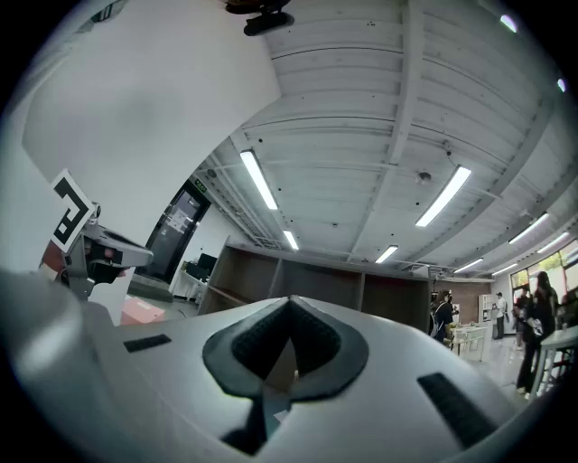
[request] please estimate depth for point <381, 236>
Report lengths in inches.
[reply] 119.3 inches.
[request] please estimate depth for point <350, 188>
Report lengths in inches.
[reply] 85.1 inches.
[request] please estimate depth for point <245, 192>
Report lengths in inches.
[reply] 121.7 inches.
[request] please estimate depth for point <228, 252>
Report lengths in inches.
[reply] 26.3 inches.
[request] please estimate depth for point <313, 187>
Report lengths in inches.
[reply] 94.4 inches.
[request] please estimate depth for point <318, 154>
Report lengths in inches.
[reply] 70.3 inches.
